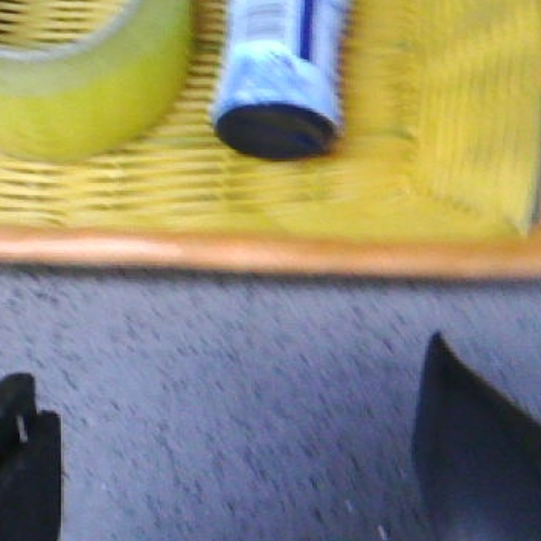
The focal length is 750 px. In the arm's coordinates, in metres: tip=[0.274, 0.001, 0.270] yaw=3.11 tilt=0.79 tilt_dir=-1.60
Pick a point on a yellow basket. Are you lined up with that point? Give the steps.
Yellow basket: pixel (191, 249)
Spot straight below the gripper: (238, 503)
Error right in the picture ≈ -0.012 m
Error up in the picture ≈ 0.065 m
Picture right, in the arm's axes = (cos(yaw), sin(yaw)) = (cos(3.11), sin(3.11)) = (-1.000, 0.032)
Picture up, in the arm's axes = (-sin(yaw), cos(yaw)) = (-0.032, -1.000)
Move = error right × picture right + error up × picture up = -0.012 × (-1.000, 0.032) + 0.065 × (-0.032, -1.000) = (0.010, -0.065) m
Target = tip + move = (0.274, 0.001) + (0.010, -0.065) = (0.284, -0.064) m
Length of the move = √(0.010² + (-0.065)²) = 0.066 m
Lined up (within 0.02 m)? 0.066 ≥ 0.02, so no
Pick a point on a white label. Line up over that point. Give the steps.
White label: pixel (281, 37)
Spot straight below the gripper: (238, 503)
Error right in the picture ≈ 0.019 m
Error up in the picture ≈ 0.149 m
Picture right, in the arm's axes = (cos(yaw), sin(yaw)) = (cos(3.11), sin(3.11)) = (-1.000, 0.032)
Picture up, in the arm's axes = (-sin(yaw), cos(yaw)) = (-0.032, -1.000)
Move = error right × picture right + error up × picture up = 0.019 × (-1.000, 0.032) + 0.149 × (-0.032, -1.000) = (-0.024, -0.148) m
Target = tip + move = (0.274, 0.001) + (-0.024, -0.148) = (0.250, -0.147) m
Length of the move = √((-0.024)² + (-0.148)²) = 0.150 m
Lined up before the move (within 0.02 m)? 0.150 ≥ 0.02, so no
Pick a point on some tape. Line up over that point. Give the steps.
Tape: pixel (49, 12)
Spot straight below the gripper: (238, 503)
Error right in the picture ≈ -0.077 m
Error up in the picture ≈ 0.199 m
Picture right, in the arm's axes = (cos(yaw), sin(yaw)) = (cos(3.11), sin(3.11)) = (-1.000, 0.032)
Picture up, in the arm's axes = (-sin(yaw), cos(yaw)) = (-0.032, -1.000)
Move = error right × picture right + error up × picture up = -0.077 × (-1.000, 0.032) + 0.199 × (-0.032, -1.000) = (0.071, -0.201) m
Target = tip + move = (0.274, 0.001) + (0.071, -0.201) = (0.345, -0.200) m
Length of the move = √(0.071² + (-0.201)²) = 0.213 m
Lined up before the move (within 0.02 m)? 0.213 ≥ 0.02, so no
